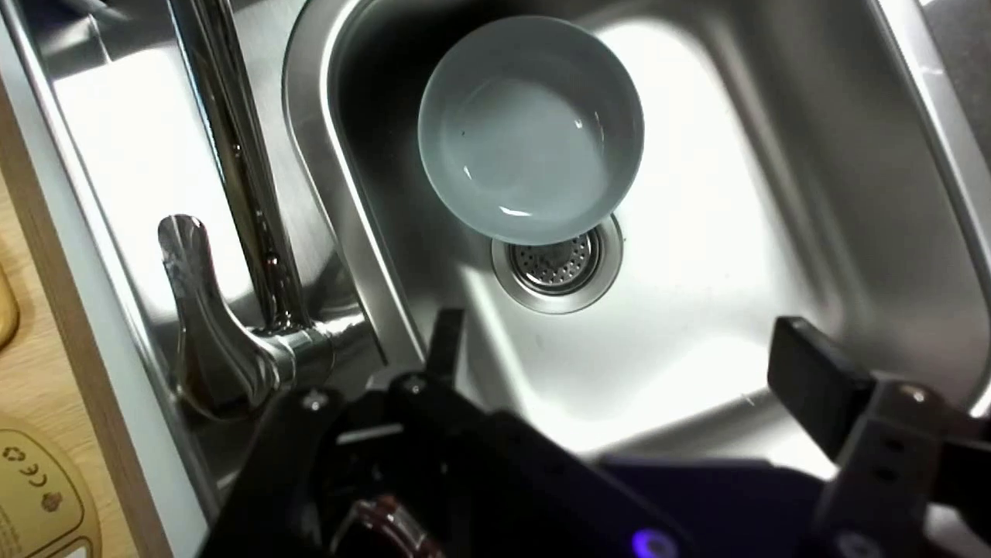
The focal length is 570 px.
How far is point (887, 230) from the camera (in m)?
0.426
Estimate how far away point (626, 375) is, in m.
0.505
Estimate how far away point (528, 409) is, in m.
0.506
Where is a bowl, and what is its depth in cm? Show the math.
Position in the image: (531, 129)
Opposite edges: (417, 130), (643, 130)
Apparent span = 643 - 417 = 226 px
Real span ≈ 18.0 cm
Depth = focal length × real span / apparent span = 570 × 18.0 / 226 = 45.4 cm
